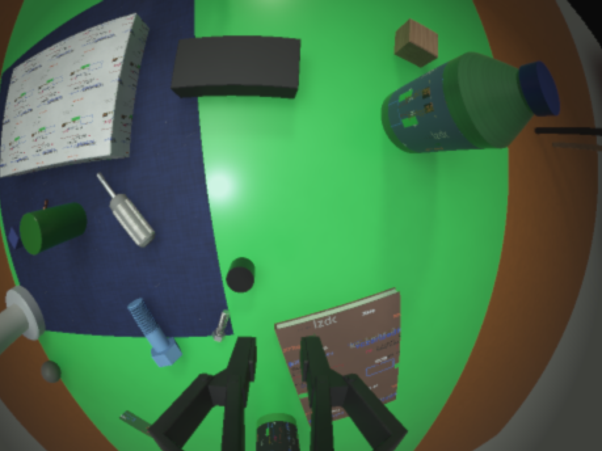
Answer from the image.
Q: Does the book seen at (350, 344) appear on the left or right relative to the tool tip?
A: right
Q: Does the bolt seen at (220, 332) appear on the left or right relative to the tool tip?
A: left
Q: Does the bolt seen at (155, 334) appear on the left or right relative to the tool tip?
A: left
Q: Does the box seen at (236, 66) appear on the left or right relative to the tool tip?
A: left
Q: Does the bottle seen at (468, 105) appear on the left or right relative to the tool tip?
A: right
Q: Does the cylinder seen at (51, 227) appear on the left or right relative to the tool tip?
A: left
